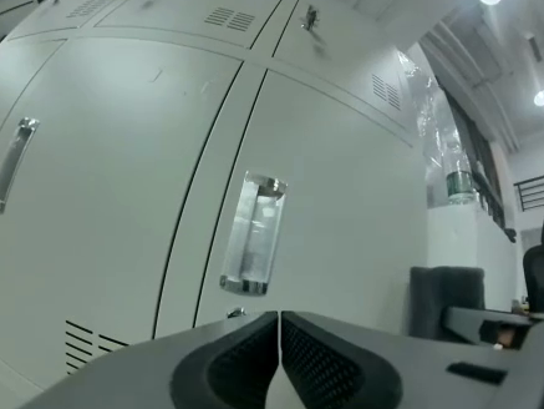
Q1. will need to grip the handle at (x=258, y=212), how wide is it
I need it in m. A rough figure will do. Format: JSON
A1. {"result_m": 0.04}

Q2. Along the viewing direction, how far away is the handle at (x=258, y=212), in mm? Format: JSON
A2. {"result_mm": 169}

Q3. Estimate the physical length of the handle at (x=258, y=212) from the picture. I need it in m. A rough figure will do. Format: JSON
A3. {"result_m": 0.11}

